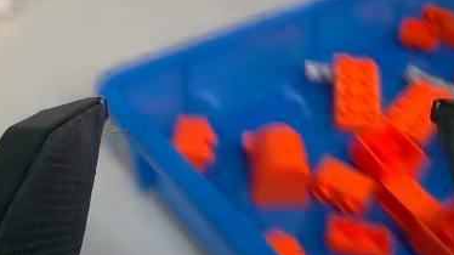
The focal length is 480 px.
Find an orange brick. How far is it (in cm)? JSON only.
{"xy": [357, 75], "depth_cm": 34.4}
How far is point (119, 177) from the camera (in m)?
0.280
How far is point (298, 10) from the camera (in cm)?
33.7
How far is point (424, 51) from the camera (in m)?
0.411
